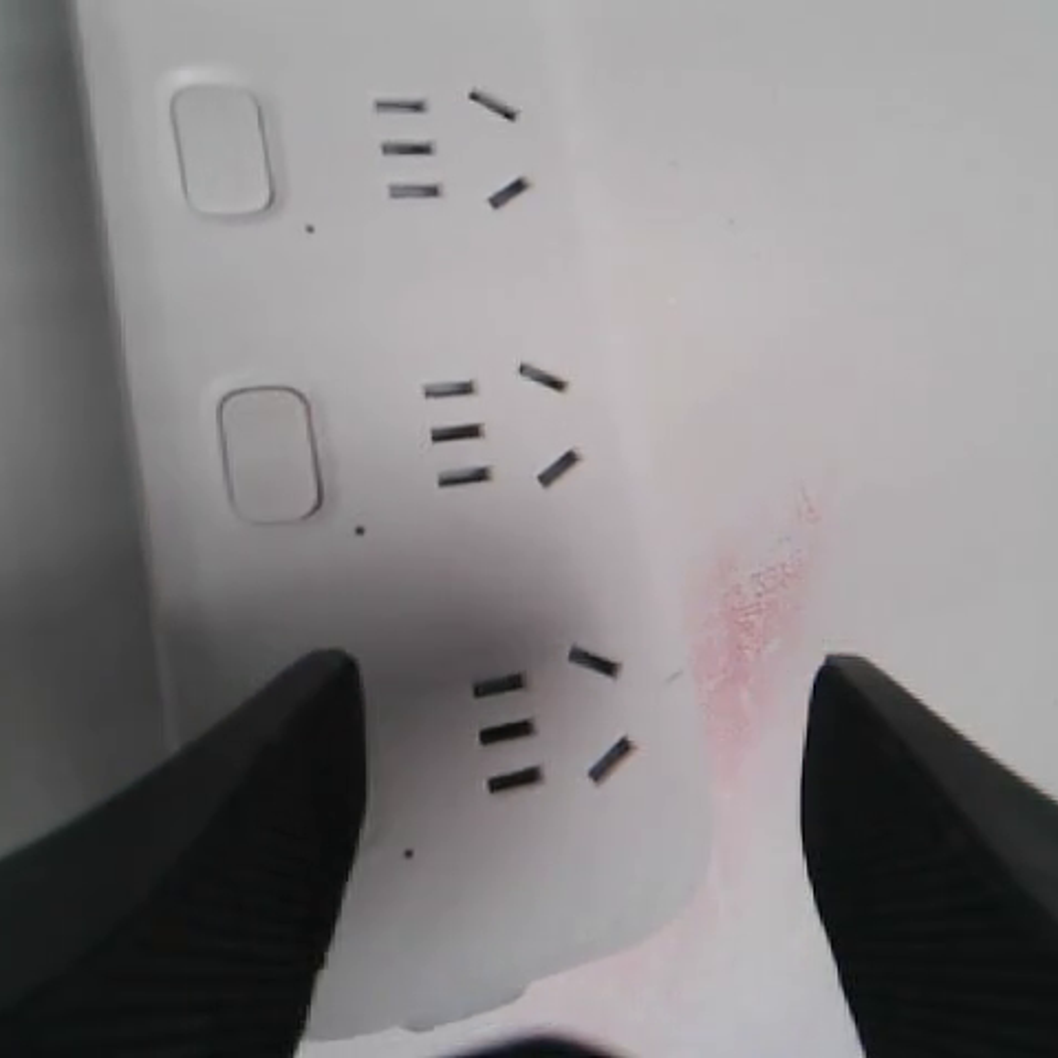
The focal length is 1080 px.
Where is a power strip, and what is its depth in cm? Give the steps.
Position in the image: (419, 554)
Edge pixels: (150, 536), (620, 434)
Apparent size = sqrt((620 - 150)^2 + (536 - 434)^2) = 481 px
True size ≈ 6.7 cm
Distance from the camera = focal length * true size / apparent size = 1080 * 6.7 / 481 = 15.0 cm
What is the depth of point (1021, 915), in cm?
6.8
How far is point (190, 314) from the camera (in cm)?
14.3
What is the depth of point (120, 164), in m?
0.143
